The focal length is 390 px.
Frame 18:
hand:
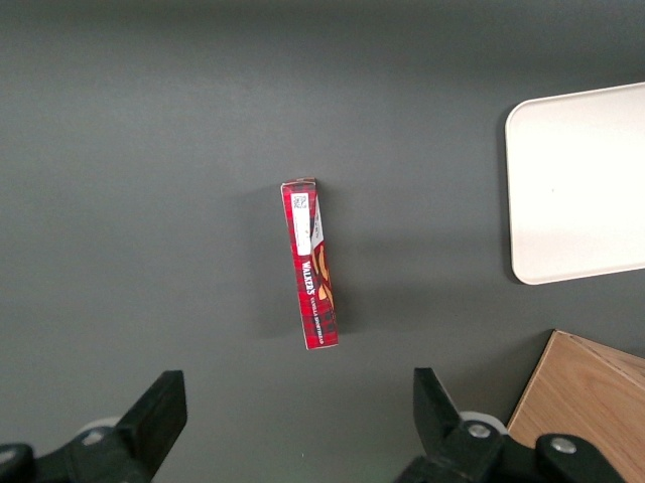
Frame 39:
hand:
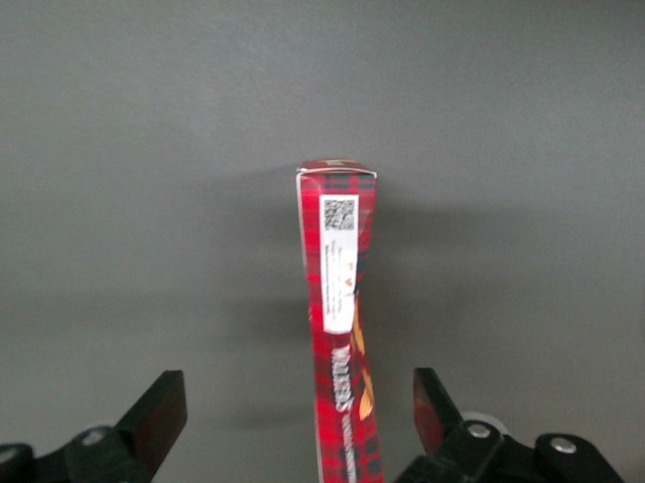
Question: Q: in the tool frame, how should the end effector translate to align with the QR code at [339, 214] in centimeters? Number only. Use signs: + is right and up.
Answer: (1.9, 6.2)

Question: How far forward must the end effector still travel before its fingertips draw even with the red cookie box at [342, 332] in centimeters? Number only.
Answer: 4.5

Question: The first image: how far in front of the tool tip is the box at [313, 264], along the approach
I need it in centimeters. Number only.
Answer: 31.1

